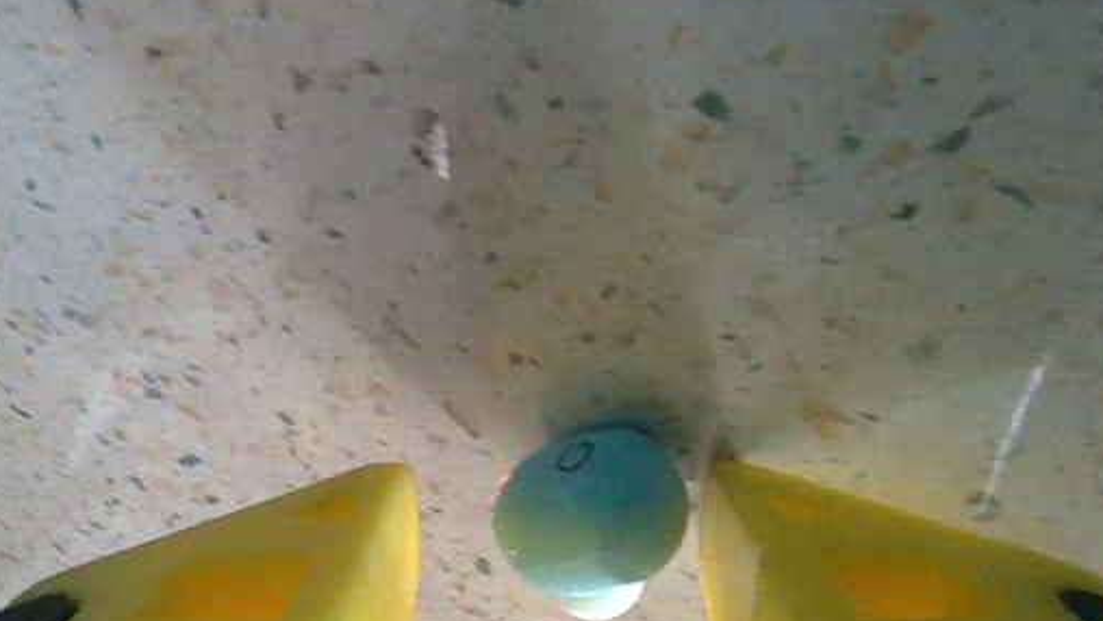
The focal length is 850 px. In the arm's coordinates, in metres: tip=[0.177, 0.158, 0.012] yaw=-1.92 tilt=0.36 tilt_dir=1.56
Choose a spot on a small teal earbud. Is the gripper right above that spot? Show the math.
Small teal earbud: at (589, 509)
Where the gripper would land: (558, 506)
Offset right in the picture ~ 0.005 m
Offset up in the picture ~ 0.008 m
Picture right, in the arm's axes = (cos(yaw), sin(yaw)) = (cos(-1.92), sin(-1.92)) = (-0.342, -0.940)
Picture up, in the arm's axes = (-sin(yaw), cos(yaw)) = (0.940, -0.342)
Move = offset right * picture right + offset up * picture up = 0.005 * (-0.342, -0.940) + 0.008 * (0.940, -0.342) = (0.006, -0.007) m
Target = tip + move = (0.177, 0.158) + (0.006, -0.007) = (0.183, 0.151) m
Length of the move = sqrt(0.006**2 + (-0.007)**2) = 0.009 m
Lined up (within 0.02 m)? 0.009 < 0.02, so yes
